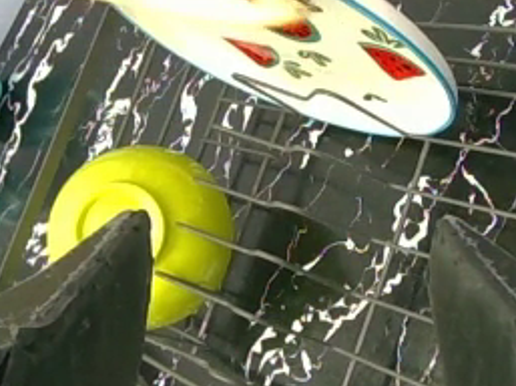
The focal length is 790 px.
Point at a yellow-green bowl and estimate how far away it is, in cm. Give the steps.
Location: (159, 181)
Opposite edges: (74, 175), (221, 280)
Size in pixels = √((221 − 74)² + (280 − 175)²) = 181 px
Physical size ≈ 10.3 cm
Distance = focal length × physical size / size in pixels = 790 × 10.3 / 181 = 45.0 cm
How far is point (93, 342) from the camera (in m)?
0.109
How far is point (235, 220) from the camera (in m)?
0.519
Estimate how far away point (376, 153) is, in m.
0.466
